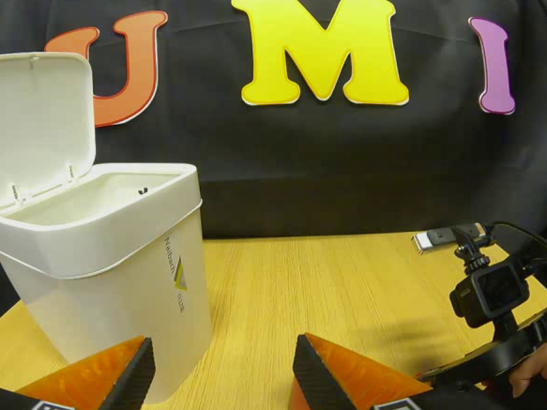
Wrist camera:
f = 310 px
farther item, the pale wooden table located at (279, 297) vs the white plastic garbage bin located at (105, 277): the pale wooden table
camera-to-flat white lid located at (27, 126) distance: 24.1 centimeters
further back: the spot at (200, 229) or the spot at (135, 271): the spot at (200, 229)
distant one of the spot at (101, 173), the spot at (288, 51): the spot at (288, 51)
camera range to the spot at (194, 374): 32.3 centimeters
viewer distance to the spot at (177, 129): 54.8 centimeters
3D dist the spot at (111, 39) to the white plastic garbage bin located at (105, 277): 59.1 centimeters
